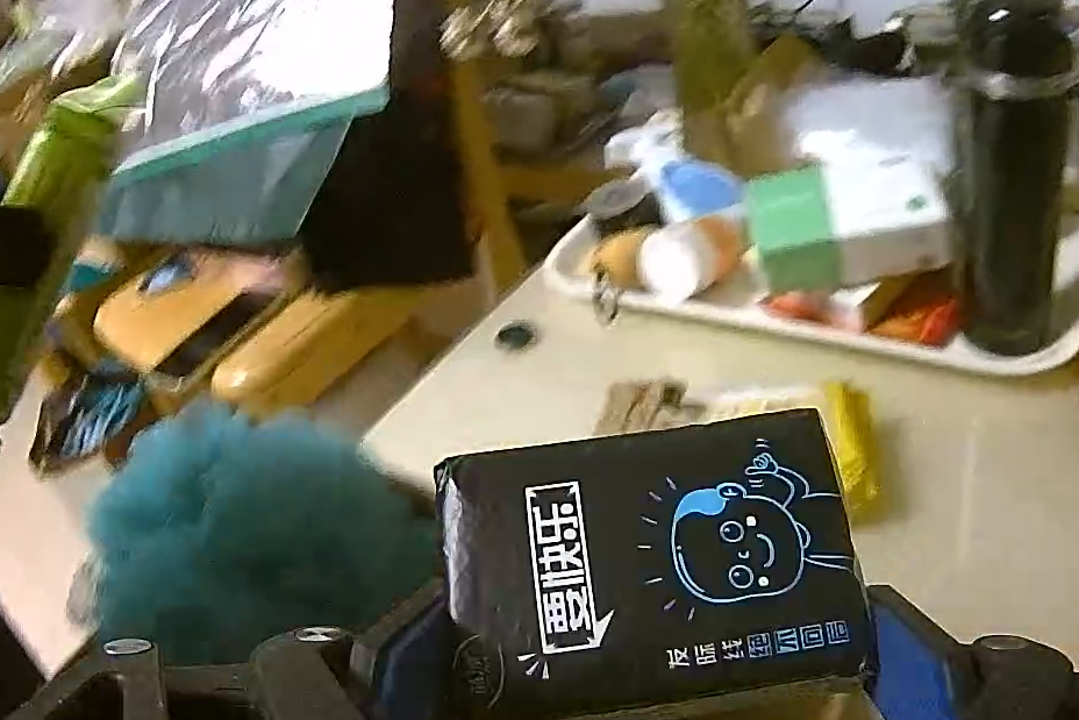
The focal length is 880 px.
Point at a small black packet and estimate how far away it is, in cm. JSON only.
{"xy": [633, 577], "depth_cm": 12.0}
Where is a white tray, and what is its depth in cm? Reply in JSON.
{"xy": [730, 304], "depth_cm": 65.9}
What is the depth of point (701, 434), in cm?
13.6
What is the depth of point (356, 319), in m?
0.861
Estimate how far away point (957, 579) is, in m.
0.445
